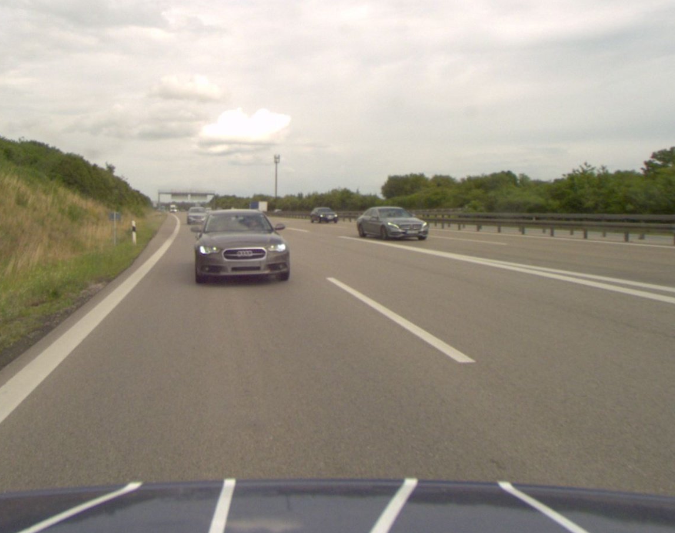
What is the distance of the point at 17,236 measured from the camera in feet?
57.8

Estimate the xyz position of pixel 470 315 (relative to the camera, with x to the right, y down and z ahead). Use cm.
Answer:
(177, 66, 833)

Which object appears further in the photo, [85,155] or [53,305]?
[85,155]

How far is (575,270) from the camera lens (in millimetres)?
13775

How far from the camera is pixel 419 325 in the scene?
7.70 meters

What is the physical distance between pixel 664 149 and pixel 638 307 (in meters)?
75.2

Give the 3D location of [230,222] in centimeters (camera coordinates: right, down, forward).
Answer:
(-251, -101, 1189)

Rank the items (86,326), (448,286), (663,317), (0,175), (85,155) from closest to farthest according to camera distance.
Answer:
1. (86,326)
2. (663,317)
3. (448,286)
4. (0,175)
5. (85,155)

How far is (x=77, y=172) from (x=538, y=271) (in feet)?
145

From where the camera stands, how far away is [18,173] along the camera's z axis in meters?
31.1

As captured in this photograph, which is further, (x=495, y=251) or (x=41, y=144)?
(x=41, y=144)

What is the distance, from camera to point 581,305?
9.35 m

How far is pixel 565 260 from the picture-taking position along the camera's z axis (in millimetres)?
16185

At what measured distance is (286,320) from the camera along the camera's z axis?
7749mm

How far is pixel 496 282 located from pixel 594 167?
231 ft

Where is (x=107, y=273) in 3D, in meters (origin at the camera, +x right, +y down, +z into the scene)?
(-5.65, 0.20, 12.23)

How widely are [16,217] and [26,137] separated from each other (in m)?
42.7

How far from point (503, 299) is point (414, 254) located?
8052 mm

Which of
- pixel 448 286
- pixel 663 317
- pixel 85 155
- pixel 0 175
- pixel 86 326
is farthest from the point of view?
pixel 85 155

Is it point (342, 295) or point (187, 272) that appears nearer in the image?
point (342, 295)

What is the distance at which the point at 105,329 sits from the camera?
22.9 ft

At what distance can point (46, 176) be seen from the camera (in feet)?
125

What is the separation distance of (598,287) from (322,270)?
5.60 m
